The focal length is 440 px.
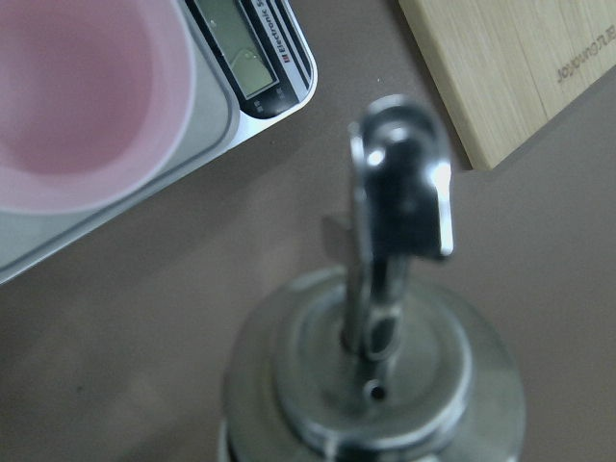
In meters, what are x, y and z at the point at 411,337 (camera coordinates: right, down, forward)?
(0.030, 0.032, 0.131)

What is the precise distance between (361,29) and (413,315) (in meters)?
0.20

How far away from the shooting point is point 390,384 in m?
0.12

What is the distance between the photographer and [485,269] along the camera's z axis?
0.35m

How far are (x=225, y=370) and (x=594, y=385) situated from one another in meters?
0.38

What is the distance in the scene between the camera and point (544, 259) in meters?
0.38

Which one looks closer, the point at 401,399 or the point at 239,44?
the point at 401,399

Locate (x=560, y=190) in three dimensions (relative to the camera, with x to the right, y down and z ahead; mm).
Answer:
(208, -33, 368)

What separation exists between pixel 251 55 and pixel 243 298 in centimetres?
14.0

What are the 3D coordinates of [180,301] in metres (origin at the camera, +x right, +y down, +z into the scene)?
(-0.074, 0.042, 0.257)

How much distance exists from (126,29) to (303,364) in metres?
0.13

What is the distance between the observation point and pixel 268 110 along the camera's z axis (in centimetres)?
23.7

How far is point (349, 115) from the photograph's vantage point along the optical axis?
279 millimetres

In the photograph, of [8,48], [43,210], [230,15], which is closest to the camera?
[43,210]

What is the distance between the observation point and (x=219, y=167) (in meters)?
0.25

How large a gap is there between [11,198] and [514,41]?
1.011 feet

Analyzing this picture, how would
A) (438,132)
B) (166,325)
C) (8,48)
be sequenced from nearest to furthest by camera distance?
(8,48) → (166,325) → (438,132)

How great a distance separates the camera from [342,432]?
0.376 feet

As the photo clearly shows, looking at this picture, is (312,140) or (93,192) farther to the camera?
(312,140)

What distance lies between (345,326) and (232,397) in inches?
1.59

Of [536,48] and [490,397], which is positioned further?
[536,48]

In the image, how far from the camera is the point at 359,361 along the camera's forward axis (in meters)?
0.13

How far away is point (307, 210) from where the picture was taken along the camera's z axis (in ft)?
0.92
